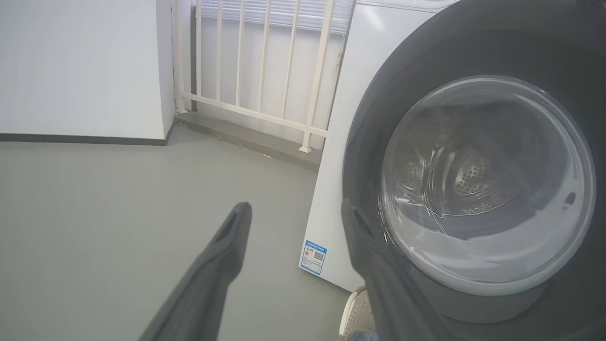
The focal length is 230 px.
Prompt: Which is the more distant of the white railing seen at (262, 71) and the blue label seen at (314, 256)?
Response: The white railing

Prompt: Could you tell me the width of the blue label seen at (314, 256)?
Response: 7.0 centimeters

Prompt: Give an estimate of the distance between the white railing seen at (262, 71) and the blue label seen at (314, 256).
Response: 134.0 centimeters

